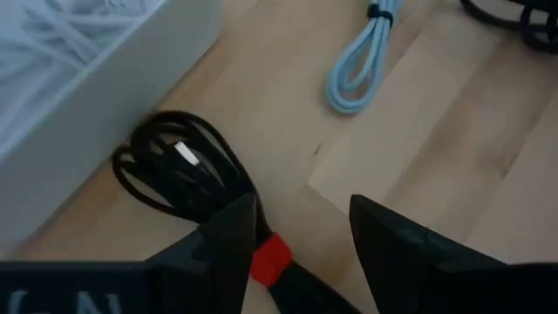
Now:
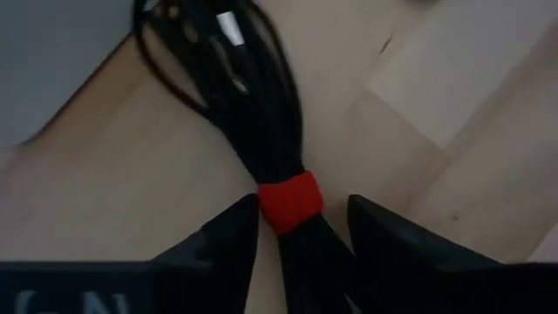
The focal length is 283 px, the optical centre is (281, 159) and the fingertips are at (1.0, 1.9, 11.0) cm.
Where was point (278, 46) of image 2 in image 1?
[228, 152]
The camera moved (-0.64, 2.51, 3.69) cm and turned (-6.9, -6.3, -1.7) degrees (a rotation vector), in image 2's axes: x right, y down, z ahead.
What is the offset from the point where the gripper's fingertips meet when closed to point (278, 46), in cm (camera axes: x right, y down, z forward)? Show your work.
Same point in image 1: (228, 152)
Lens distortion: small
Without the rotation = (228, 152) rotated by (6.9, 6.3, 1.7) degrees = (260, 117)
Disparity in y = 117 - 46 = 71 px
Pixels from centre = 117 - 159 = -42 px
Depth = (focal length · move down - pixels from centre · move ahead) / disparity = (283 · 2.51 - (-42) · 3.69) / 71 = (710.33 - (-154.98)) / 71 = 865.31 / 71 = 12.2 cm
Right of the camera = (x - centre x) · depth / focal length = (278 - 281) · 12.2 / 283 = -0.1 cm
Down from the camera = (y - centre y) · depth / focal length = (46 - 159) · 12.2 / 283 = -4.9 cm
Offset = (right, down, depth) - fingertips = (-0.1, -4.9, 12.2) - (1.0, 1.9, 11.0) = (-1.1, -6.8, 1.2) cm
Between the fingers? no
